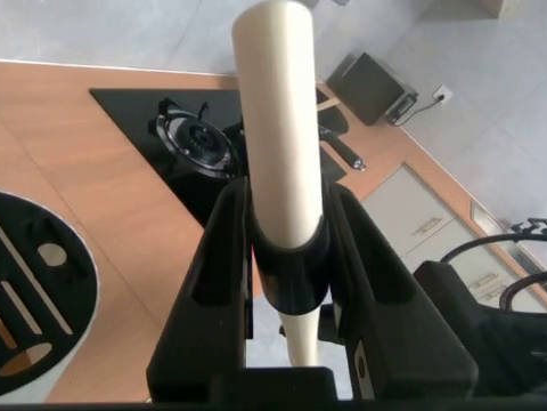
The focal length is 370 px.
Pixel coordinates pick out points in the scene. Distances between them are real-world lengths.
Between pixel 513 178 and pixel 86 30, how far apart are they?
1.76 m

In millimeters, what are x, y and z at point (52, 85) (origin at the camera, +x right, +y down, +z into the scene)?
(-390, -213, 633)

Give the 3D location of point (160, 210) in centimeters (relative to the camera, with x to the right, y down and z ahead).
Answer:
(-18.6, 0.9, 59.5)

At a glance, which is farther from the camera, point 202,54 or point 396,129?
point 396,129

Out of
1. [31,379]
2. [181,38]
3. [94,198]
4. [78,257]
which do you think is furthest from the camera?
[181,38]

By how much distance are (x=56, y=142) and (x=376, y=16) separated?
1396 mm

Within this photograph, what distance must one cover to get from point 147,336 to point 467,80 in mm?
1742

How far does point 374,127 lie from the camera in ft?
5.61

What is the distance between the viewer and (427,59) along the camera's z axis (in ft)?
5.65

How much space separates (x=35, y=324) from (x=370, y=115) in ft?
5.50

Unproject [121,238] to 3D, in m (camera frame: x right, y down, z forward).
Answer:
(-0.216, 0.046, 0.511)

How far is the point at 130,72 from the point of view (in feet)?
2.72

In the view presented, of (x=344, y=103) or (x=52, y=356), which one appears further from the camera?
(x=344, y=103)

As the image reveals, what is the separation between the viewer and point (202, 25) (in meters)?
0.91

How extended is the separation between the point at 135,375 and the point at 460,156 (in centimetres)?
177.1

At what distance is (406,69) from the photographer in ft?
5.84

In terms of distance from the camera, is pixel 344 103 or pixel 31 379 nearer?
pixel 31 379

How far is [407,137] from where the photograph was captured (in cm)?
185.4

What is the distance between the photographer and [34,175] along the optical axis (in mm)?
485

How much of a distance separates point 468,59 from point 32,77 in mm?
1683

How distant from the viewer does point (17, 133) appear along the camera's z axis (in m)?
0.52

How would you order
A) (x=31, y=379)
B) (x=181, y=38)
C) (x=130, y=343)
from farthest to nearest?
(x=181, y=38), (x=130, y=343), (x=31, y=379)

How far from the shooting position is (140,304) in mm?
461
